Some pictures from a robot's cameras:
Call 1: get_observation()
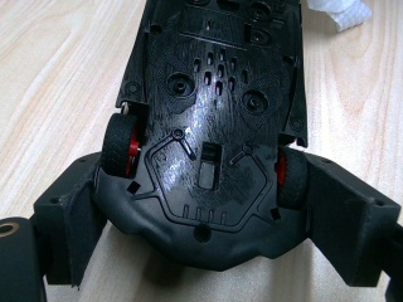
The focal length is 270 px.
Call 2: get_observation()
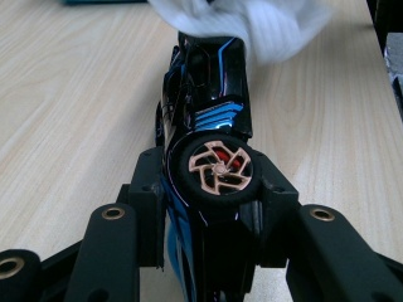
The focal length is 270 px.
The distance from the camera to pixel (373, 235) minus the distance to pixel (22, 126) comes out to -0.9 inches.
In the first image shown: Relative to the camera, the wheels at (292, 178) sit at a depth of 3.2 inches.
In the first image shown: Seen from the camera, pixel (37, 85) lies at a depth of 5.5 inches.
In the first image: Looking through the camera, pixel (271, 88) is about 3.6 inches away.
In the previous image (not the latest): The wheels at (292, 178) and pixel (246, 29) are 2.2 inches apart.
